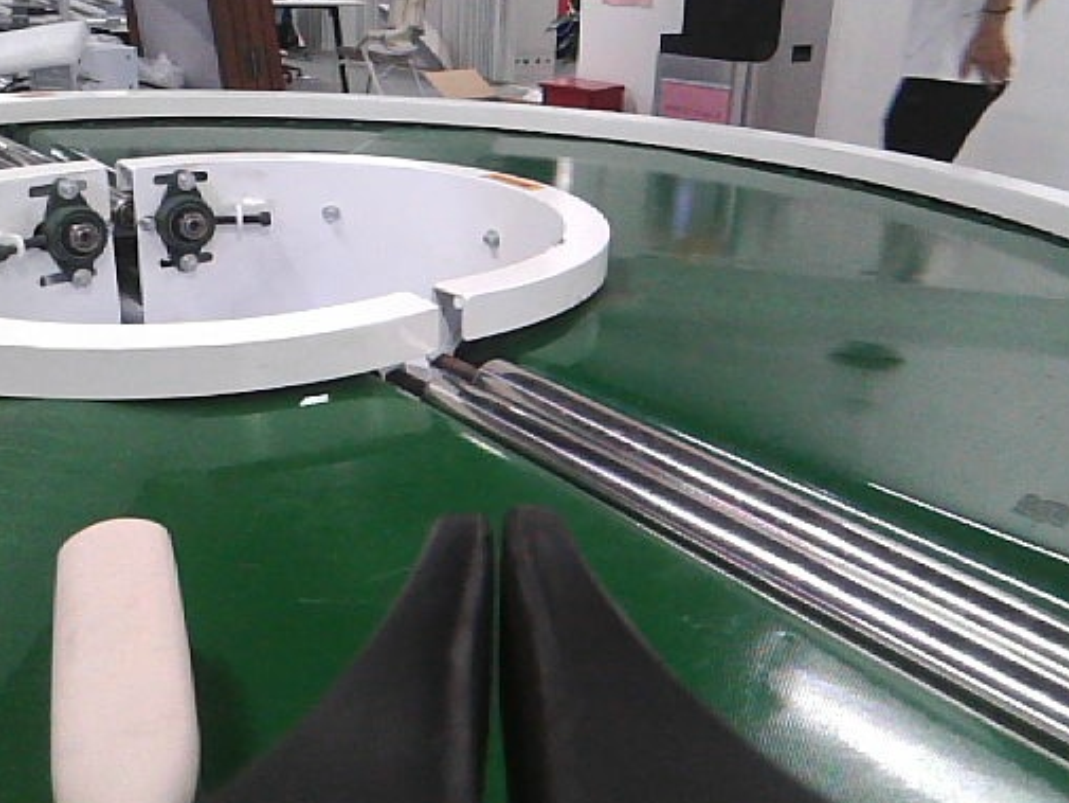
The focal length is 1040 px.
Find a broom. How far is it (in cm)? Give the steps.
Pixel: (123, 679)
Opposite edges: (51, 693), (193, 693)
Apparent span = 193 - 51 = 142 px
Real span ≈ 4.0 cm
Depth = focal length · real span / apparent span = 1040 · 4.0 / 142 = 29.3 cm
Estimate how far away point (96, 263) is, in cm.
103.5
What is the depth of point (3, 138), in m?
1.373
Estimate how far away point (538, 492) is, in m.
0.524
